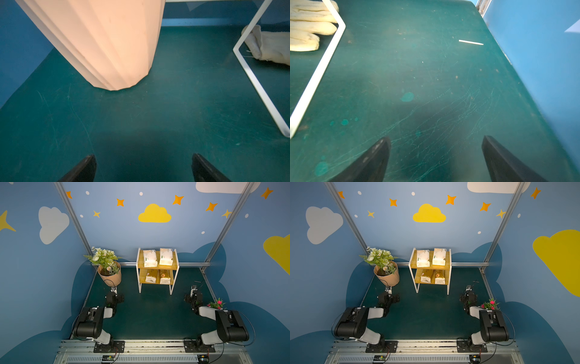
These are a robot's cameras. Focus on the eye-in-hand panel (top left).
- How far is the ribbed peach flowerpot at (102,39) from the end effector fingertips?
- 10.4cm.
